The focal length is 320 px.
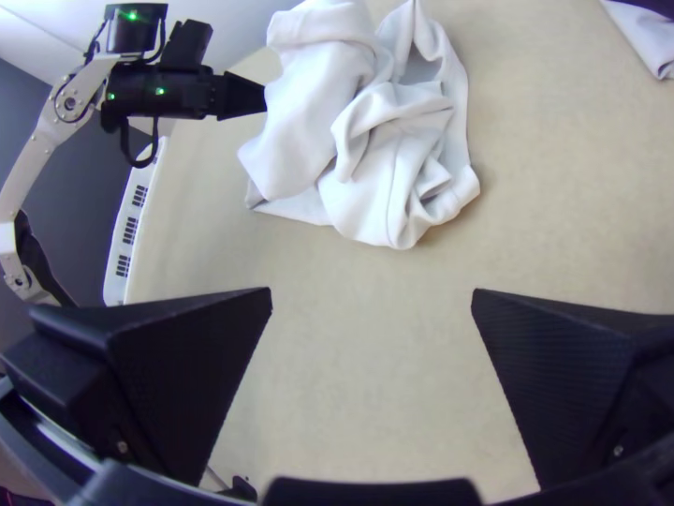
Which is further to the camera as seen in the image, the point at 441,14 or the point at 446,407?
the point at 441,14

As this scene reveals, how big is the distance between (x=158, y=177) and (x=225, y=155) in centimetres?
38.8

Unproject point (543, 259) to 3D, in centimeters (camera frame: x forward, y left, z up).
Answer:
(18.9, -14.1, -0.8)

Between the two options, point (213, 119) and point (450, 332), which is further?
point (213, 119)

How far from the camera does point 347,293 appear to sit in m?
0.290

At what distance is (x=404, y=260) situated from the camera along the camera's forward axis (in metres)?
0.260

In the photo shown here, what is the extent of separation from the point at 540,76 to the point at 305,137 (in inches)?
8.36

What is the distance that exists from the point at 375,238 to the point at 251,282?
0.193 m

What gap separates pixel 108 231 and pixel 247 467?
159.1 centimetres

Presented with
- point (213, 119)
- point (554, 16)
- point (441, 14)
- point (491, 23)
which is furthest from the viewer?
point (213, 119)

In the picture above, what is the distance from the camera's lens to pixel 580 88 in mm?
180

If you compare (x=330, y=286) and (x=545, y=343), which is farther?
(x=330, y=286)

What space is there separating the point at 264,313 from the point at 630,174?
9.64 inches

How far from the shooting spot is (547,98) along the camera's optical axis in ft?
0.654

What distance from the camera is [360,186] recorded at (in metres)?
0.248

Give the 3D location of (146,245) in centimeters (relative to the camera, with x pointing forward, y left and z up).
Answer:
(70.1, 47.6, 0.4)

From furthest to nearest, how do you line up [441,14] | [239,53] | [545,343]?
[239,53], [441,14], [545,343]

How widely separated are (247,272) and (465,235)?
0.876 ft

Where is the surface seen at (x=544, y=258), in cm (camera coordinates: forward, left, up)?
(18.9, -14.2, -0.7)

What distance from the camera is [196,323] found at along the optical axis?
69 millimetres

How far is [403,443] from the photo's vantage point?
22.6 centimetres

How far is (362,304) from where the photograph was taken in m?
0.278

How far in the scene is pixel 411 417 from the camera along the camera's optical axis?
22.7 cm
